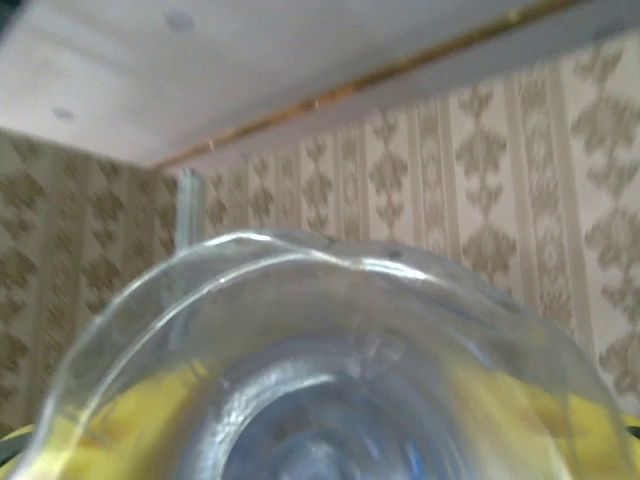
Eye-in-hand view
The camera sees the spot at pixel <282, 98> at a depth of 2.56 meters.
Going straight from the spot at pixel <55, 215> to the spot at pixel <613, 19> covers 2.44 meters.
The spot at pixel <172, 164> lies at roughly 3.49 meters from the camera.
